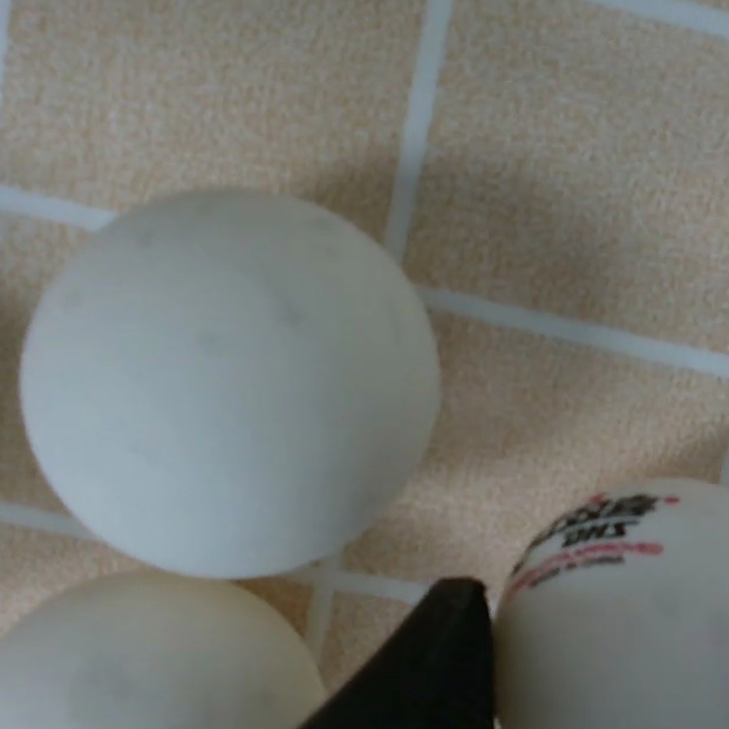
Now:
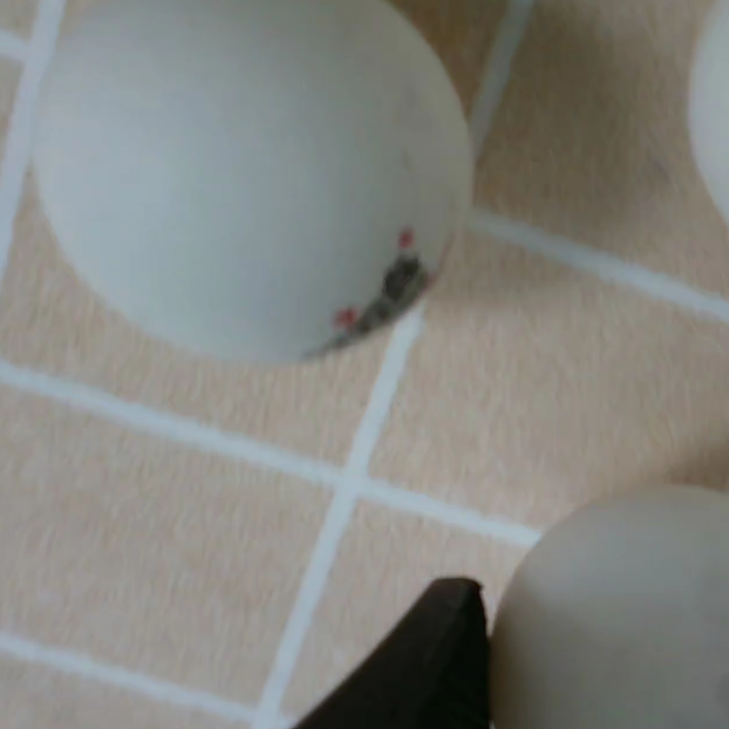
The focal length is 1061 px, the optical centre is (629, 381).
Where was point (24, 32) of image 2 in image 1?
out of view
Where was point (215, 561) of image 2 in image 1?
out of view
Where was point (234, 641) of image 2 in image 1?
out of view
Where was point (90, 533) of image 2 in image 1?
out of view
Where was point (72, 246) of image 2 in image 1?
out of view
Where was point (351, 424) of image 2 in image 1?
out of view
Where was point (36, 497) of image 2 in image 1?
out of view
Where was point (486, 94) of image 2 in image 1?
out of view
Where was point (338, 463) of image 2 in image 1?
out of view
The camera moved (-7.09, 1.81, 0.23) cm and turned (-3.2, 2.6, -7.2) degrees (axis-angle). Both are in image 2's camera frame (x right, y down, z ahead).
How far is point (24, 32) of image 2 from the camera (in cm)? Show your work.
Same point in image 1: out of view, so can't triangulate
Depth by eye ≈ 12.0 cm
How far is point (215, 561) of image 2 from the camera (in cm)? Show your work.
Same point in image 1: out of view, so can't triangulate
Depth by eye ≈ 14.3 cm
